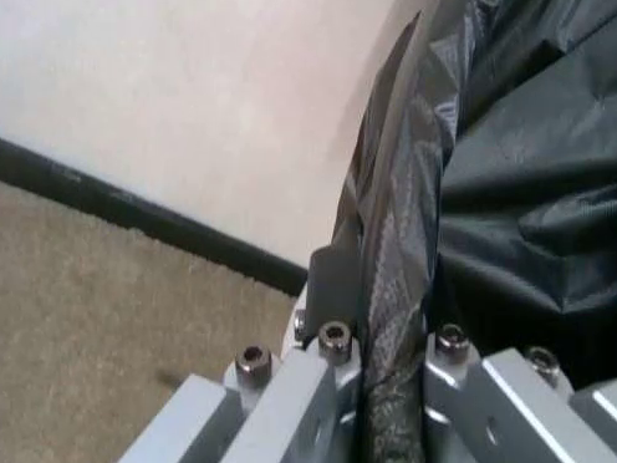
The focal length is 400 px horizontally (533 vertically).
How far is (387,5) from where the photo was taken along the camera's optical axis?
1.238 ft

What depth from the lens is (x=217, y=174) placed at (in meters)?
0.52

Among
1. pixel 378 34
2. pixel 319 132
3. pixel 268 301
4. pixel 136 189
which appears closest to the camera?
pixel 378 34

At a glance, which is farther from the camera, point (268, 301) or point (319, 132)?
point (268, 301)

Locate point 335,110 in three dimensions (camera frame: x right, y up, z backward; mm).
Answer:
(31, 102, -450)

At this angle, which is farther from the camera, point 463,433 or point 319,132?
point 319,132

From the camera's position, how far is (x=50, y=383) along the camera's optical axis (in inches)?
17.99

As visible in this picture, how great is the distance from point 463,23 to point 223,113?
0.39 meters

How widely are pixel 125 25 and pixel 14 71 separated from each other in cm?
14.0

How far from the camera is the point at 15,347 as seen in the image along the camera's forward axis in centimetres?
45.7

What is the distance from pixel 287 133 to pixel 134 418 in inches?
12.07

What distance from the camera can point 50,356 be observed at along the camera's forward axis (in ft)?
1.54

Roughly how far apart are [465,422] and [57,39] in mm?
477

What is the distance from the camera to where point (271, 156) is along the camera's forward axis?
0.49m

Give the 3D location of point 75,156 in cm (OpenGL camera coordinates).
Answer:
(-28.4, 6.9, -51.0)

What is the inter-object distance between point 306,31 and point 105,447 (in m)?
0.40

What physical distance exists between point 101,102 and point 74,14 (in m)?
0.08

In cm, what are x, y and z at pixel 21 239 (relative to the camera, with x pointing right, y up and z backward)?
(-34.7, -0.7, -50.8)

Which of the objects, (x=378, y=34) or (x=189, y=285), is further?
(x=189, y=285)

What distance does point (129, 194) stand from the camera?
1.783 ft

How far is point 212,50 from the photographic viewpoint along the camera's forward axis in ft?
1.37

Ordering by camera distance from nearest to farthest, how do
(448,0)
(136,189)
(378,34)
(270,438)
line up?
(270,438) < (448,0) < (378,34) < (136,189)

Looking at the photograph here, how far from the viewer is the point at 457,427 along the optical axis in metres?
0.08
